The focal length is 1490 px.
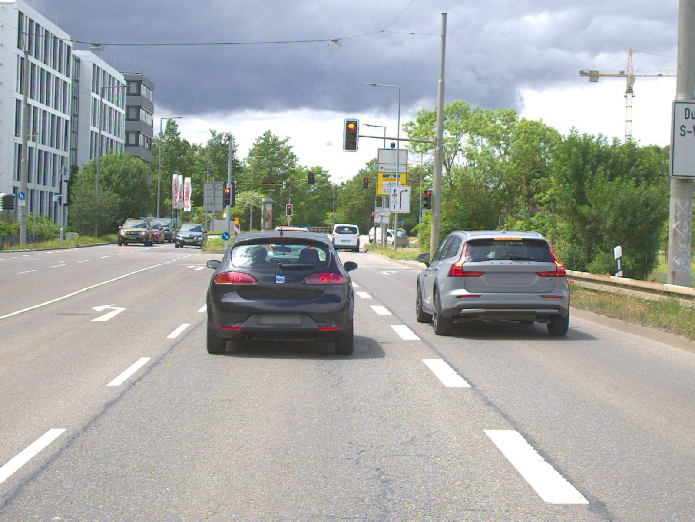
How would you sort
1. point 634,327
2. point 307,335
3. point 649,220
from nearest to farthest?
1. point 307,335
2. point 634,327
3. point 649,220

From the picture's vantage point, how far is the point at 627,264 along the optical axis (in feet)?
87.2

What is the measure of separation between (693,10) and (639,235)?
5.86m

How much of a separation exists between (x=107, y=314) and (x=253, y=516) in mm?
17700

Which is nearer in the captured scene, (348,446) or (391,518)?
(391,518)

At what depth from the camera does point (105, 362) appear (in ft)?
54.8

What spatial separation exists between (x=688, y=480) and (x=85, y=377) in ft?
24.3

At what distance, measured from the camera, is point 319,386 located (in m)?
14.3

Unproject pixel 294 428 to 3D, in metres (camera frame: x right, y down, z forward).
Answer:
(-0.41, 1.26, 11.34)

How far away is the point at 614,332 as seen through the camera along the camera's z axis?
22.5 meters

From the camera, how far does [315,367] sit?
16324 mm

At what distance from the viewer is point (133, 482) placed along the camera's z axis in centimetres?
888

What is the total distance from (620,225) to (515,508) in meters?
20.9

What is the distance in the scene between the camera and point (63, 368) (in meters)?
15.8

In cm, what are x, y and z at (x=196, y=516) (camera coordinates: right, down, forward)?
(-79, 133, 782)

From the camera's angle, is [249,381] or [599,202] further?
[599,202]

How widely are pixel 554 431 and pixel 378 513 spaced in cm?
346

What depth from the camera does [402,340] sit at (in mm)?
20209

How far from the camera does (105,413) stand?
39.6ft

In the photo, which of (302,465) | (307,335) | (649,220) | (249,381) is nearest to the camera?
(302,465)

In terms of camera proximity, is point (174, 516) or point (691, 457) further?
point (691, 457)

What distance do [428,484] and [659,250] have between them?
20521 millimetres

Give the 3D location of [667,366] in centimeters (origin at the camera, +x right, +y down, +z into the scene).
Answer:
(363, 119, 1687)
